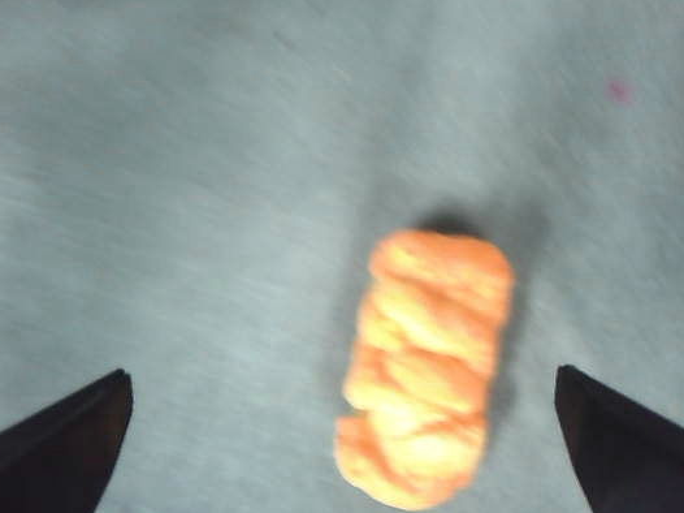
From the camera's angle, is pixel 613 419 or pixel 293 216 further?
pixel 293 216

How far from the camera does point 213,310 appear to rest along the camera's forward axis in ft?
0.947

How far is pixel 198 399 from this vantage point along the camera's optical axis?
28.7 cm

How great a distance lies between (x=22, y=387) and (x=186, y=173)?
0.472 feet

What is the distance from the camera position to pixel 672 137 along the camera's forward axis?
239 millimetres

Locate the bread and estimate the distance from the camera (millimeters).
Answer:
(427, 365), 222 millimeters

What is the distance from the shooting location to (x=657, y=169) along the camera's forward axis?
24.0cm

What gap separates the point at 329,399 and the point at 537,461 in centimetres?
9.2

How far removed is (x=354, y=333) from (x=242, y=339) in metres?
0.055

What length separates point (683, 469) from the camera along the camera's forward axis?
3.25 inches

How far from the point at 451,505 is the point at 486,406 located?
4.5 cm

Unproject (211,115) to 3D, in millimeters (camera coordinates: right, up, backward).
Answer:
(-66, 72, -297)

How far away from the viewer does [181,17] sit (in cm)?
30.6

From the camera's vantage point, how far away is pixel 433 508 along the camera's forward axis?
10.05 inches

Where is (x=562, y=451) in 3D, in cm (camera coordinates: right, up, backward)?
(9.0, -8.0, -24.3)

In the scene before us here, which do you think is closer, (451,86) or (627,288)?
(627,288)

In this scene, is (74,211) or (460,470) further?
(74,211)

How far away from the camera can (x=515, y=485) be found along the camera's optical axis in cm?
24.7
